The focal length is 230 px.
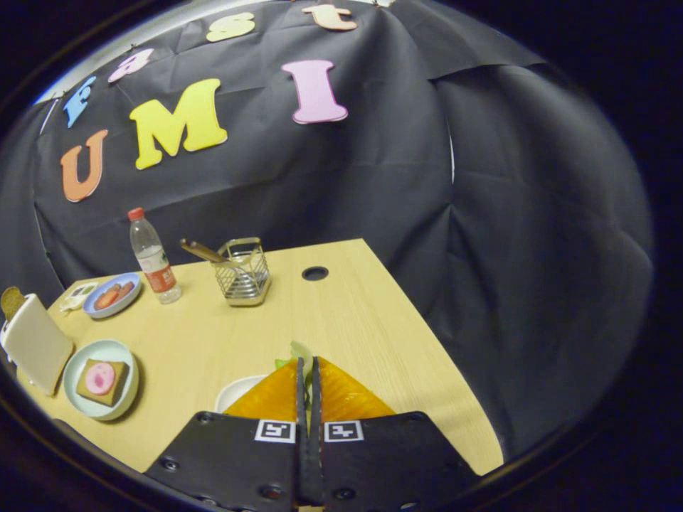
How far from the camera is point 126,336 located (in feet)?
0.887

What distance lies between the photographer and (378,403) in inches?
3.26

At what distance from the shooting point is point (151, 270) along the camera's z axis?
337mm

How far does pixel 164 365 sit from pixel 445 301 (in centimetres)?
95.2

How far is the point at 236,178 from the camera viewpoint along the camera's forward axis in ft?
1.991

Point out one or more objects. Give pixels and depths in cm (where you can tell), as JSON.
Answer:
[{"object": "white tray", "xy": [235, 392], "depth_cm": 19.6}, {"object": "bread plate", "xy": [101, 379]}, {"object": "leafy greens", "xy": [297, 352]}]

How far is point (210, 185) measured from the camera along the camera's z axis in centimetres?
59.4

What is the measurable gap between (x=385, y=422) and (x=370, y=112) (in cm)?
80.4

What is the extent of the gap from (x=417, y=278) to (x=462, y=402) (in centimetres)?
73.1

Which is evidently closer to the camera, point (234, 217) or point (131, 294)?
point (131, 294)

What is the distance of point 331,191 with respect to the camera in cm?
69.4

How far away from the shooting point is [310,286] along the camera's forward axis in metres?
0.425

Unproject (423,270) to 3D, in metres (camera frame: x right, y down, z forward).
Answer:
(0.324, 0.063, 0.859)

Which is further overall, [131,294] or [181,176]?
[181,176]

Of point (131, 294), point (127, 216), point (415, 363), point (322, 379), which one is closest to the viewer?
point (322, 379)

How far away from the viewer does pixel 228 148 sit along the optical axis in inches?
22.13

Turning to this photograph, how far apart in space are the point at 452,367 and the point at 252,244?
0.667 metres

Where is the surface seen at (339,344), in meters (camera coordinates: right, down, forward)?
(-0.001, 0.135, 0.285)
